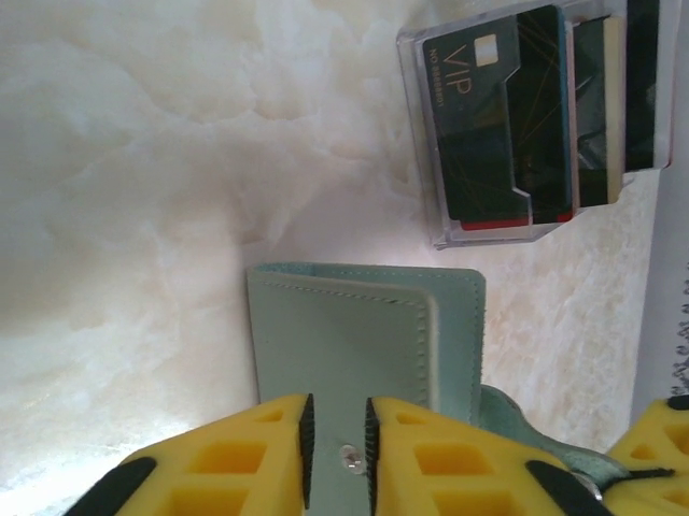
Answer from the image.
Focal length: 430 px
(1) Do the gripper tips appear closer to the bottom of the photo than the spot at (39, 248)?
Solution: yes
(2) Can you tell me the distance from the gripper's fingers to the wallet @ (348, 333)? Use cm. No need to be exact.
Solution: 3cm
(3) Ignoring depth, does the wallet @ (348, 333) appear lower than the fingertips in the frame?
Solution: no
